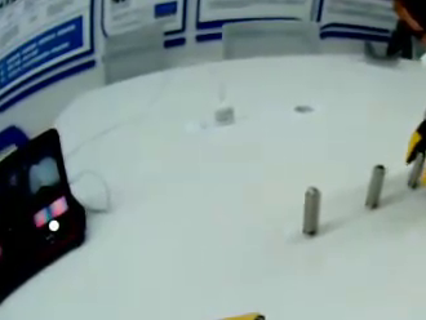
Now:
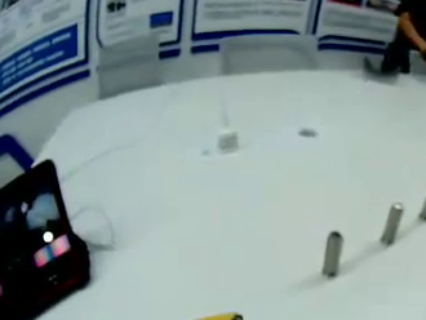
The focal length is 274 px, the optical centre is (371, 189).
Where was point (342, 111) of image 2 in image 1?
[339, 90]
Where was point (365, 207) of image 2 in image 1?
[353, 174]
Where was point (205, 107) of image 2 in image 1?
[206, 88]
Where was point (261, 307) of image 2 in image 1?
[239, 262]
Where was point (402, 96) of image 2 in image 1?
[398, 77]
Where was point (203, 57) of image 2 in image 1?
[208, 45]
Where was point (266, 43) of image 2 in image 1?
[267, 28]
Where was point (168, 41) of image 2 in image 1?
[173, 31]
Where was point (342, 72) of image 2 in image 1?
[342, 56]
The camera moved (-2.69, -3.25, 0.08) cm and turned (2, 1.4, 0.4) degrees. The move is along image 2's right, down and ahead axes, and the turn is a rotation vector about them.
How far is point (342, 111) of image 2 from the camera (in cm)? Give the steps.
Same point in image 1: (339, 90)
Lens distortion: too large to triangulate
Estimated depth ≈ 68.0 cm
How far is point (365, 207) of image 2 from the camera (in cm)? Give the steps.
Same point in image 1: (353, 174)
Lens distortion: small
With the camera's turn undone = (353, 174) rotated by (-2, -1.4, -0.4) degrees = (346, 184)
Shift in y = 184 − 207 = -23 px
Pixels from centre = 184 − 189 = -5 px
Depth = (focal length × move down − pixels from centre × move ahead) ÷ shift = (274 × (-3.25) − (-5) × 0.08) ÷ (-23) = (-890.5 − (-0.4)) ÷ (-23) = -890.1 ÷ (-23) = 38.7 cm
